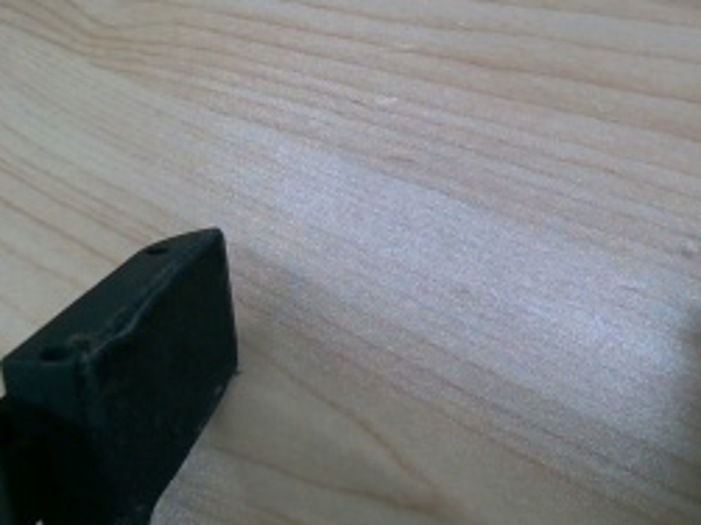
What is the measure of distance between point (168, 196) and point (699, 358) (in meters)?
0.099

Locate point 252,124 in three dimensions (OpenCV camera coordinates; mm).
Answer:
(-19, -28, 124)

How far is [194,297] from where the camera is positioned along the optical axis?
83 mm

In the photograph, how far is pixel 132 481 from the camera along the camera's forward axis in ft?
0.228

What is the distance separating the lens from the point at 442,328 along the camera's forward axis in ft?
0.334

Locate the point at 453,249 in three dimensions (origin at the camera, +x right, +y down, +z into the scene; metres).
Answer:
(0.019, -0.002, 0.107)

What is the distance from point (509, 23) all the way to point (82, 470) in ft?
0.373

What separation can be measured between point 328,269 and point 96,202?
0.047 m

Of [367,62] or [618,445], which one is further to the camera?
[367,62]

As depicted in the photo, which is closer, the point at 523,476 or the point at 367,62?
the point at 523,476

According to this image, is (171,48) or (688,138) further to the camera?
(171,48)

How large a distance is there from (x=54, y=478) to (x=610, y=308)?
3.23 inches

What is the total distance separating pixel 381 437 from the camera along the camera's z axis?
0.096 m

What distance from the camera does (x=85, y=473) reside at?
0.066 m

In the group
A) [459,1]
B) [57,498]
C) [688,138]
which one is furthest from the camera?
[459,1]

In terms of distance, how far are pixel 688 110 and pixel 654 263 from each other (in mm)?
36

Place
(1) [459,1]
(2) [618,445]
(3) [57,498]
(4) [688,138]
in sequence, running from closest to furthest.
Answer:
1. (3) [57,498]
2. (2) [618,445]
3. (4) [688,138]
4. (1) [459,1]

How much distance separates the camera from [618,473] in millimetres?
88

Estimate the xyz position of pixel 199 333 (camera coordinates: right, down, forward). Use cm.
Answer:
(-1.9, 0.9, 8.4)

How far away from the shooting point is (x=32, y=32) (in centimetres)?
14.2

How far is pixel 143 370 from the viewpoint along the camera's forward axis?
7.2 centimetres

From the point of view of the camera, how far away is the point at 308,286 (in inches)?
4.25

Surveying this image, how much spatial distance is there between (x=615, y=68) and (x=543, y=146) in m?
0.026
